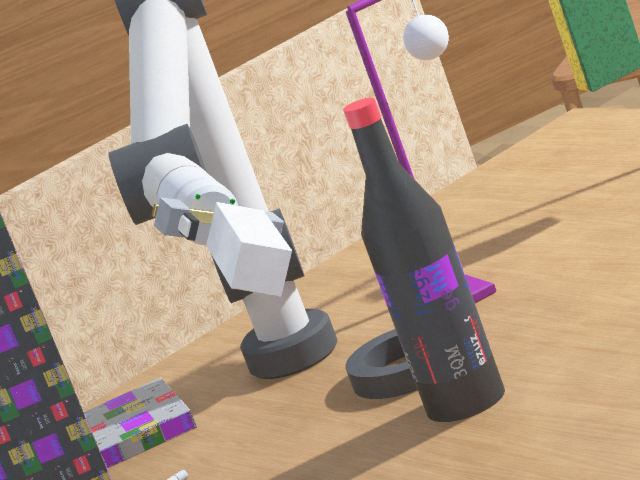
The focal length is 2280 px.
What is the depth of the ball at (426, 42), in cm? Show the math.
True span: about 4.5 cm
Endpoints: (426, 15), (426, 59)
Apparent span = 59 - 15 = 44 px
Distance = focal length * true span / apparent span = 2280 * 4.5 / 44 = 233.2 cm
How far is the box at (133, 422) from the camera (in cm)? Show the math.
True span: about 9.4 cm
Endpoints: (96, 439), (181, 401)
Apparent span = sqrt((181 - 96)^2 + (439 - 401)^2) = 93 px
Distance = focal length * true span / apparent span = 2280 * 9.4 / 93 = 230.5 cm
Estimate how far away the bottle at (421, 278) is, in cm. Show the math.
True span: about 30.7 cm
Endpoints: (357, 100), (471, 416)
Apparent span = sqrt((471 - 357)^2 + (416 - 100)^2) = 336 px
Distance = focal length * true span / apparent span = 2280 * 30.7 / 336 = 208.3 cm
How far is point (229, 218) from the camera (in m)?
1.968
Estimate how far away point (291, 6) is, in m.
5.005
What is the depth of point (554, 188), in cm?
257.7
